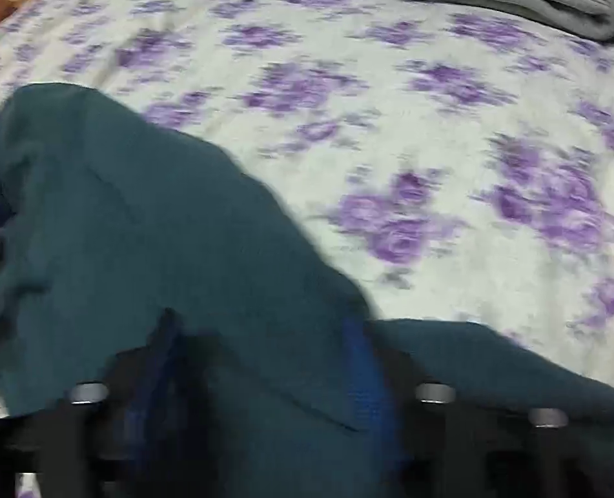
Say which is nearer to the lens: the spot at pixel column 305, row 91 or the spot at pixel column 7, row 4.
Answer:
spot at pixel column 305, row 91
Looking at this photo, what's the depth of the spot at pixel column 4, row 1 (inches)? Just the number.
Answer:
18.9
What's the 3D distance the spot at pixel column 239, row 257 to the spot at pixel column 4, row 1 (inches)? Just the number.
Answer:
31.5
